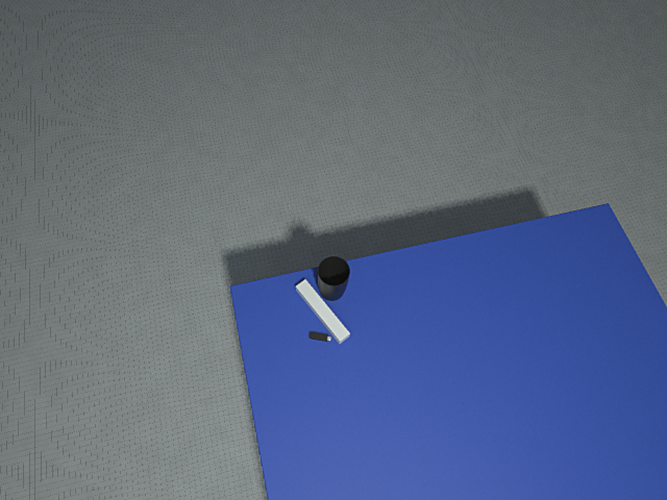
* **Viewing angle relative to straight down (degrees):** 25 deg
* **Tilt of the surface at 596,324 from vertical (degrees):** 90 deg
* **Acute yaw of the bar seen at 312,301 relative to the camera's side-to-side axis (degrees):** 51 deg
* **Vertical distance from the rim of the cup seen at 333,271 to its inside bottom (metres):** 0.099 m
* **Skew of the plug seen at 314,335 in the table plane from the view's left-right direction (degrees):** 9 deg
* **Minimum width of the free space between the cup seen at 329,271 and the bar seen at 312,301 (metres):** 0.008 m
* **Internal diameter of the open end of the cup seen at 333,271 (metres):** 0.064 m
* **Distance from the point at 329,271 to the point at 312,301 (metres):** 0.079 m
